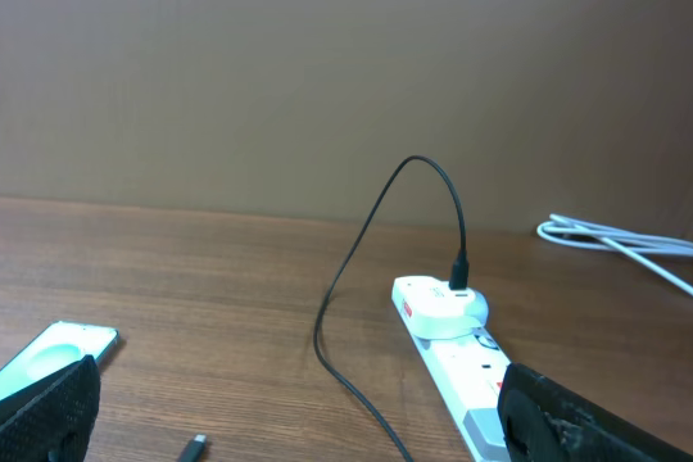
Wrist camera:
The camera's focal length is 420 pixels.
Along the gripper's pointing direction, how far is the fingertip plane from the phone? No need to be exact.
About 22 centimetres, forward only.
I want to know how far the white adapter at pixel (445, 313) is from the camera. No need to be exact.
Estimated at 35 centimetres.
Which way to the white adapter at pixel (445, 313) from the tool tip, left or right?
Right, as far as I can tell.
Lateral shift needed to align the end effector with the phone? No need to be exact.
Something like 20 centimetres to the left.
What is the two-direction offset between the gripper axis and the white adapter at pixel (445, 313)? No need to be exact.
It's 12 centimetres to the right and 14 centimetres down in the gripper's frame.
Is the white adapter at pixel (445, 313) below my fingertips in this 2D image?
No.
